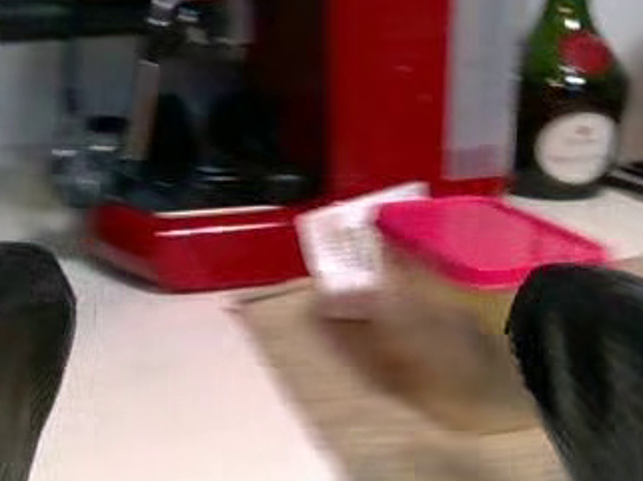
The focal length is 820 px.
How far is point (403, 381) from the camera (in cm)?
33.7
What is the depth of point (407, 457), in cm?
28.2
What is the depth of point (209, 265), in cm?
44.2
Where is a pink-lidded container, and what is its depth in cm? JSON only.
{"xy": [459, 255], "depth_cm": 29.4}
